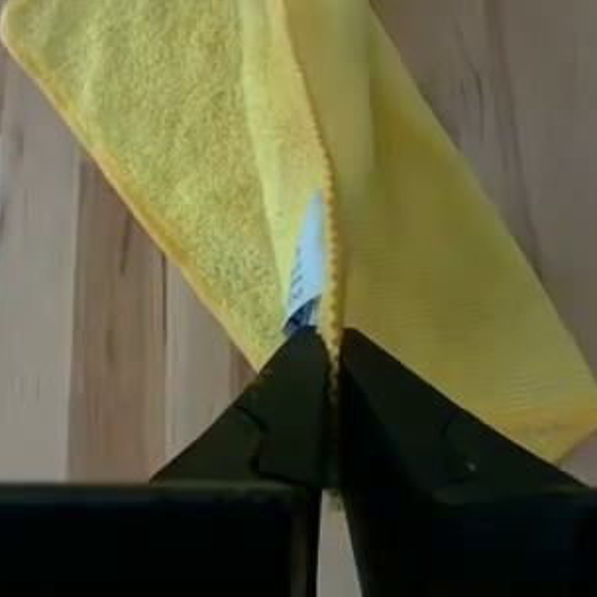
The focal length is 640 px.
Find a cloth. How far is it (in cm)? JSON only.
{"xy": [193, 36], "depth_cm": 26.1}
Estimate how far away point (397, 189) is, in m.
0.209
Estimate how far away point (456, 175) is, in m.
0.214
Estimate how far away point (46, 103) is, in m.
0.287
